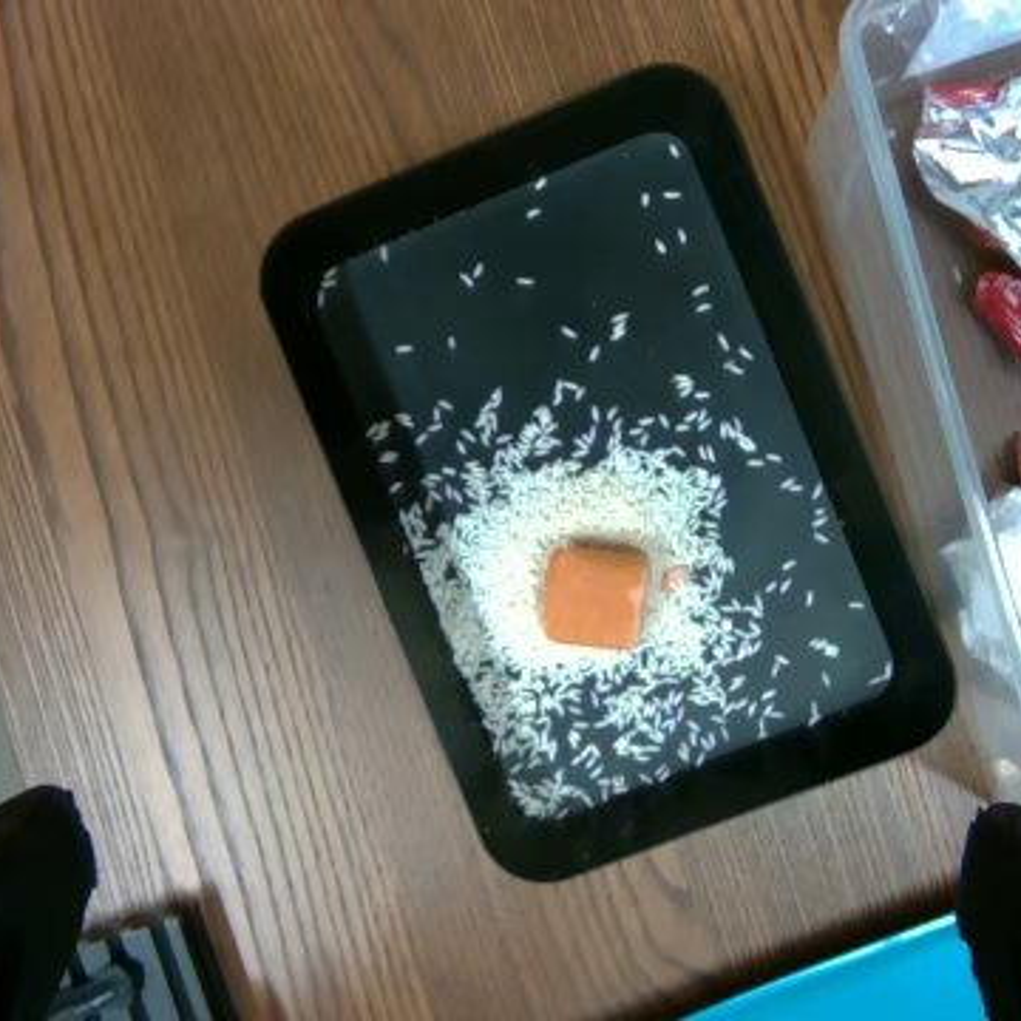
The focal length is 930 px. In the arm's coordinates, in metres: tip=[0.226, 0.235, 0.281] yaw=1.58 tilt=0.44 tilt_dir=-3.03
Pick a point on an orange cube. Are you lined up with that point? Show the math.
Orange cube: at (597, 582)
Where the gripper would land: (554, 589)
Error right in the picture ~ 0.016 m
Error up in the picture ~ 0.003 m
Picture right, in the arm's axes = (cos(yaw), sin(yaw)) = (cos(1.58), sin(1.58)) = (-0.009, 1.000)
Picture up, in the arm's axes = (-sin(yaw), cos(yaw)) = (-1.000, -0.009)
Move = error right * picture right + error up * picture up = 0.016 * (-0.009, 1.000) + 0.003 * (-1.000, -0.009) = (-0.003, 0.016) m
Goal = tip + move = (0.226, 0.235) + (-0.003, 0.016) = (0.223, 0.251) m
Distance to move = sqrt((-0.003)**2 + 0.016**2) = 0.016 m
Lined up (within 0.02 m)? 0.016 < 0.02, so yes
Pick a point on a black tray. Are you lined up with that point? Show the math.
Black tray: at (667, 103)
Where the gripper would land: (554, 589)
Error right in the picture ~ 0.043 m
Error up in the picture ~ 0.194 m
Picture right, in the arm's axes = (cos(yaw), sin(yaw)) = (cos(1.58), sin(1.58)) = (-0.009, 1.000)
Picture up, in the arm's axes = (-sin(yaw), cos(yaw)) = (-1.000, -0.009)
Move = error right * picture right + error up * picture up = 0.043 * (-0.009, 1.000) + 0.194 * (-1.000, -0.009) = (-0.194, 0.041) m
Goal = tip + move = (0.226, 0.235) + (-0.194, 0.041) = (0.032, 0.276) m
Distance to move = sqrt((-0.194)**2 + 0.041**2) = 0.198 m
Lined up (within 0.02 m)? 0.198 >= 0.02, so no
